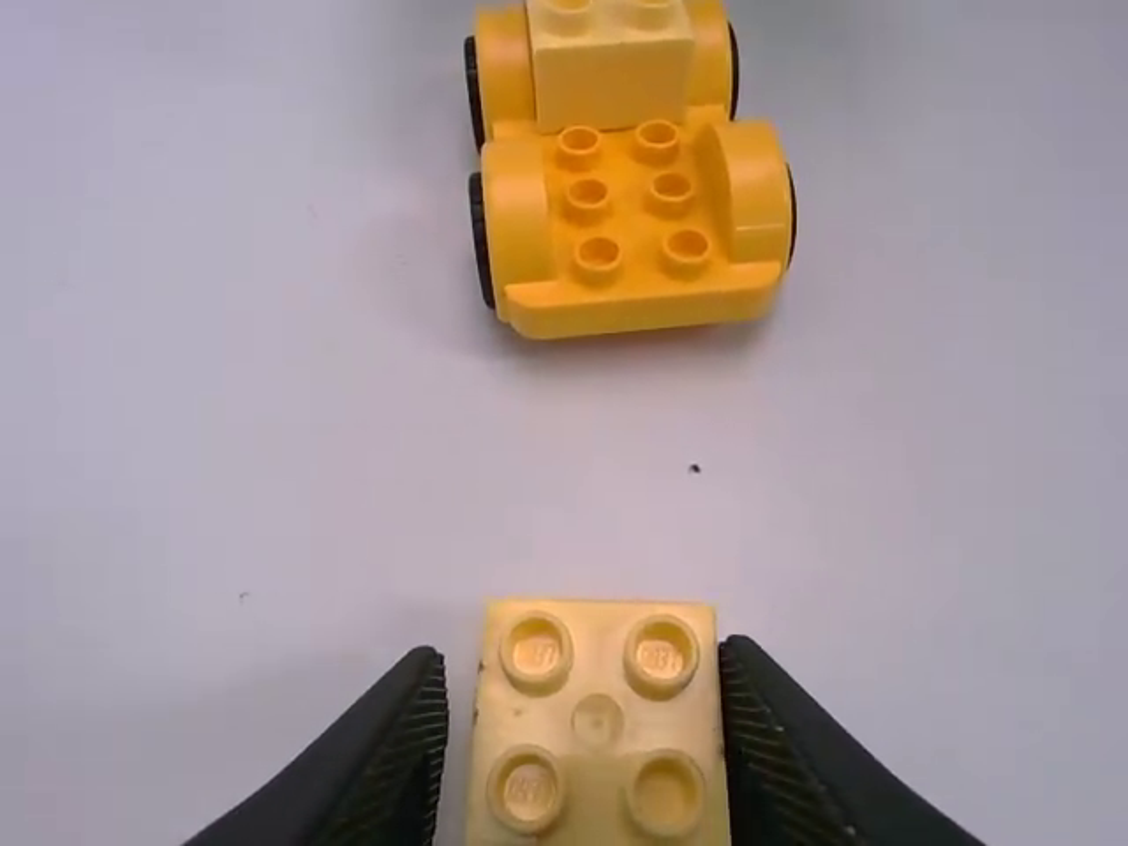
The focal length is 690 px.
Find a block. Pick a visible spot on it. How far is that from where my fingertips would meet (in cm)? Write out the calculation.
Where the fingertips would meet: at (582, 679), depth ~ 9.5 cm
Block: at (596, 712), depth ~ 8.6 cm
Ahead = object depth - fingertip depth = 8.6 - 9.5 = -0.9 cm
Right of the fingertips ~ 0.2 cm
Down from the fingertips ~ 0.1 cm
Distance = sqrt(ahead**2 + right**2 + down**2) = sqrt((-0.9)**2 + 0.2**2 + 0.1**2) = 0.9 cm
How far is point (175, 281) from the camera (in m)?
0.15
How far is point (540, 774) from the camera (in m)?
0.08
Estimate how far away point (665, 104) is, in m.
0.14
